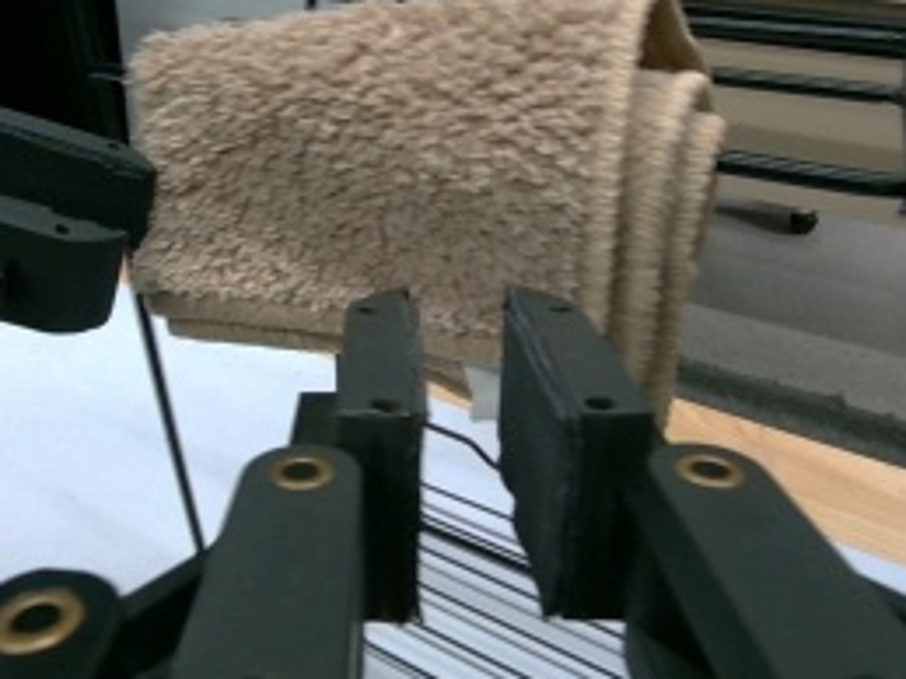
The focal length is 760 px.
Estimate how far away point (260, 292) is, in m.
0.17
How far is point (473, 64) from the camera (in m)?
0.15
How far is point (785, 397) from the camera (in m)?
1.35
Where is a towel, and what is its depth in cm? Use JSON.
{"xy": [449, 145], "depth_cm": 15.0}
